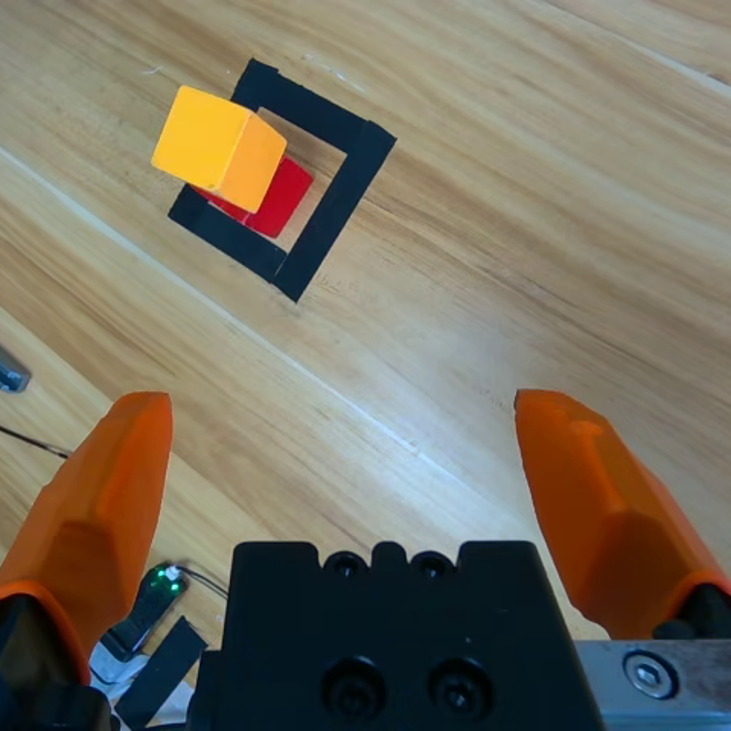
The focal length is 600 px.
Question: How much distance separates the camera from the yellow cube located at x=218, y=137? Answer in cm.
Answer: 25.8cm

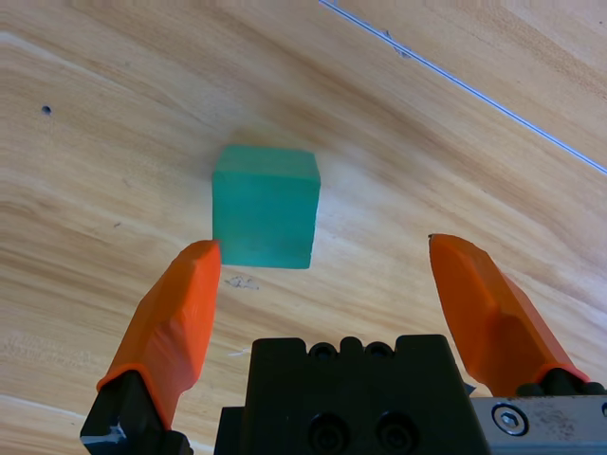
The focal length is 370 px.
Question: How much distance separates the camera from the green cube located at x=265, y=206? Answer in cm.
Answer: 14.6cm

